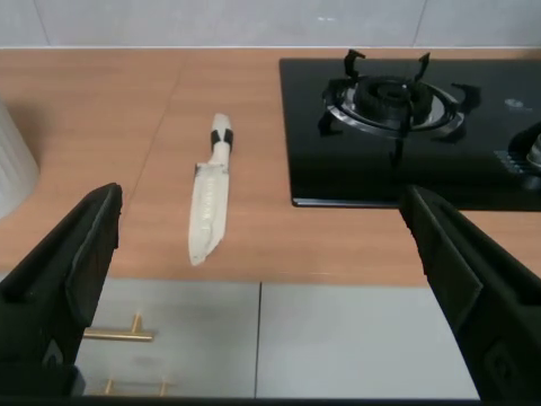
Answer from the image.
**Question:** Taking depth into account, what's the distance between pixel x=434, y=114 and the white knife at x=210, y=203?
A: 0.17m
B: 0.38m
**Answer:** B: 0.38m

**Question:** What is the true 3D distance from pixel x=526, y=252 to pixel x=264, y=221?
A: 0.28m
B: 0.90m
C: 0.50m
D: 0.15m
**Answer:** A: 0.28m

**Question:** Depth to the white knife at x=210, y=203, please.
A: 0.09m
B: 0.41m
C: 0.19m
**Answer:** B: 0.41m

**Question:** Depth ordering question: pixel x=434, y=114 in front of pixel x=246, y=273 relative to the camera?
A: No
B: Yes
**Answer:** A: No

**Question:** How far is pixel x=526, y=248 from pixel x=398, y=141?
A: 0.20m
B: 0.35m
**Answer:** A: 0.20m

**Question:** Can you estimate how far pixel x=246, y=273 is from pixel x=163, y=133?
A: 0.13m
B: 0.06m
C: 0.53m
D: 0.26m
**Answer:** D: 0.26m

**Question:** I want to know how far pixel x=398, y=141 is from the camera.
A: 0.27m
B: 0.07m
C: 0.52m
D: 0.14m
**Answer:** C: 0.52m

